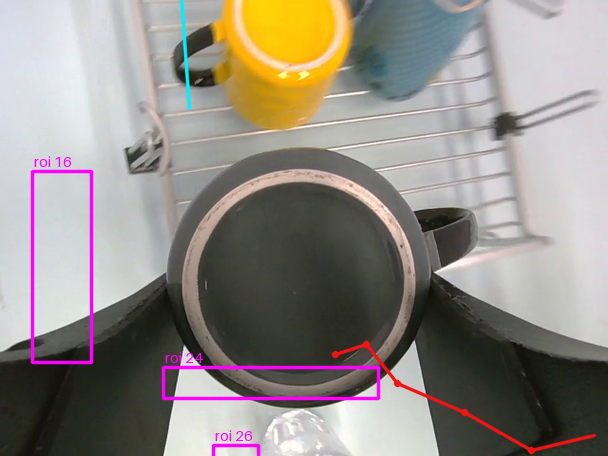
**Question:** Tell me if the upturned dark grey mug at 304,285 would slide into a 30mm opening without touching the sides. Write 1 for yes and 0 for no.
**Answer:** 0

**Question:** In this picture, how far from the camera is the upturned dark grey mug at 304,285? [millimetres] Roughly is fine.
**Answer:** 114mm.

